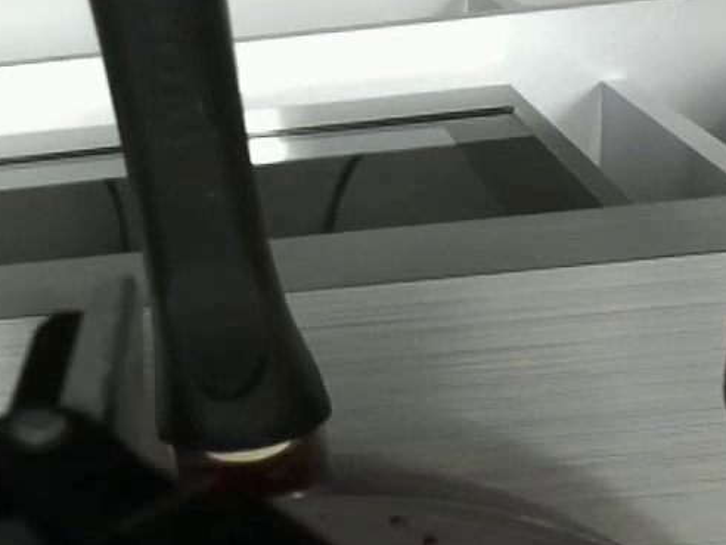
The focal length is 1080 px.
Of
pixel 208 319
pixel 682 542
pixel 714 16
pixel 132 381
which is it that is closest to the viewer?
pixel 132 381

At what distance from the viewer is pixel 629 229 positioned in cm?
33.2

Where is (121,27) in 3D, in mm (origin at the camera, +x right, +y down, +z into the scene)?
(-42, -43, 185)

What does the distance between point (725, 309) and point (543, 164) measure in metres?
0.254

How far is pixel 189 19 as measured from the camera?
0.185m

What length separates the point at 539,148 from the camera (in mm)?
593

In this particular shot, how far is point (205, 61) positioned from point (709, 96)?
60.8 centimetres

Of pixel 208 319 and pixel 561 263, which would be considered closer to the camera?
pixel 208 319

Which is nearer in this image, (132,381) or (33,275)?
(132,381)

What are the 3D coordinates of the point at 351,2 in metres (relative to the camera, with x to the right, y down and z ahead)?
(-0.012, -0.271, 1.075)

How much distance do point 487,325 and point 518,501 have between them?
5.9 cm

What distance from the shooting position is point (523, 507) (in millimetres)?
339

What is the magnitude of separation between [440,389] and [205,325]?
0.116 metres

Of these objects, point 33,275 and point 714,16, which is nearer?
point 33,275

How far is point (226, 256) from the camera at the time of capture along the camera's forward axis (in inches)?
8.42

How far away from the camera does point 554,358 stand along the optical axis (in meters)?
0.323

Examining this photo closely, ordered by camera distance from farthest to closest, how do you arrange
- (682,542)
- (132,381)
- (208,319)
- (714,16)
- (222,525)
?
(714,16), (682,542), (208,319), (132,381), (222,525)

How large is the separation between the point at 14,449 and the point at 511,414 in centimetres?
23.4

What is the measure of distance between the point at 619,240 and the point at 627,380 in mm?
41

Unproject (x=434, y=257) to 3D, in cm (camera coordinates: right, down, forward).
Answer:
(2.0, -0.5, 32.0)

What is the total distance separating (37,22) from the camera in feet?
3.451

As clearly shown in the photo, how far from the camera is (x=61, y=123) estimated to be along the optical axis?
27.50 inches

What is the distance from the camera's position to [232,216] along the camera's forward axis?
8.24 inches
